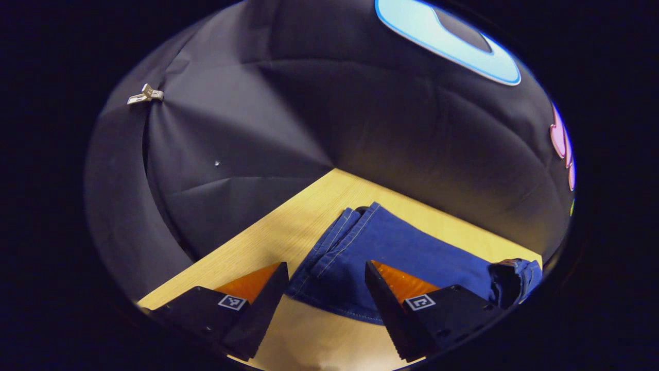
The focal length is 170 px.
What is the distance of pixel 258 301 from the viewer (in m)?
0.069

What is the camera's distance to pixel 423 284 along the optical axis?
0.267 ft

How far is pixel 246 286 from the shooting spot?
8.3 cm

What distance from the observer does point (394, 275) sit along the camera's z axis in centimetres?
10.5

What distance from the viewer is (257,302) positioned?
68 mm

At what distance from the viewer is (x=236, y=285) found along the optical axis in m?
0.081

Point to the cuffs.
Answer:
(340, 242)

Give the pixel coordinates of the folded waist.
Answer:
(517, 275)

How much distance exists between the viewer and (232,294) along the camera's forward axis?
2.64 inches

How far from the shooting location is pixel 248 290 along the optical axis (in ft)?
0.252

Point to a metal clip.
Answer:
(145, 95)
